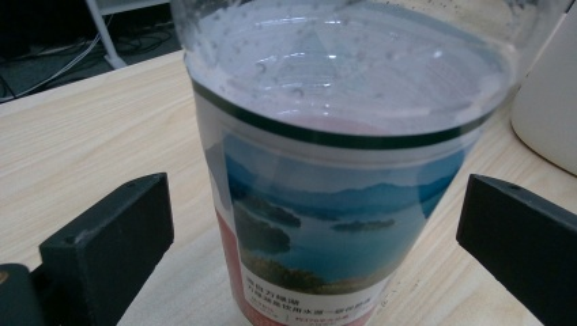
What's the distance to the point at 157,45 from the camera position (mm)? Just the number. 1812
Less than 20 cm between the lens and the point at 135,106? No
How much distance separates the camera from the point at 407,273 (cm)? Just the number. 15.6
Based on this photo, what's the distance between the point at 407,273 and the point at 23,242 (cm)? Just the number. 21.0
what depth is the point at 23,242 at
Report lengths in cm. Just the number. 16.3
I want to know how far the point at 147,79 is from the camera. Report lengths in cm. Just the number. 28.5
